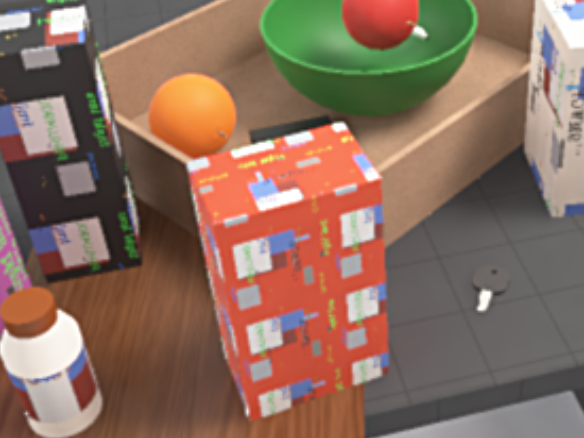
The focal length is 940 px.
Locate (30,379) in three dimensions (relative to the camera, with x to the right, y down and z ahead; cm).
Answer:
(-15.2, 9.4, 58.1)

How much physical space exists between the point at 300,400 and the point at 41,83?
26.2 cm

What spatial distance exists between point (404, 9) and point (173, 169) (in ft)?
0.842

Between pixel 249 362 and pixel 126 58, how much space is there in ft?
1.237

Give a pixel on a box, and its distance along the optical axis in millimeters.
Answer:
(58, 135), 648 millimeters

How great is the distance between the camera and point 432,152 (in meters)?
0.711

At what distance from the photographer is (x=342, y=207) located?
52.5 centimetres

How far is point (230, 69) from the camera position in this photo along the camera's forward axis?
3.088 ft

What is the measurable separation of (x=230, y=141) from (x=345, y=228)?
1.083 ft

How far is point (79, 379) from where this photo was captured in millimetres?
599

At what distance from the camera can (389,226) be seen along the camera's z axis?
713 millimetres

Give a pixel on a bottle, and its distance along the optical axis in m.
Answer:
[47, 364], 0.576 m

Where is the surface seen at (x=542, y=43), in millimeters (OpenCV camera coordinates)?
(193, -136, 704)

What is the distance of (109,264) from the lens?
726 millimetres

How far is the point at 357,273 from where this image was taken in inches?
22.04

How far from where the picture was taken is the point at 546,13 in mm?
683
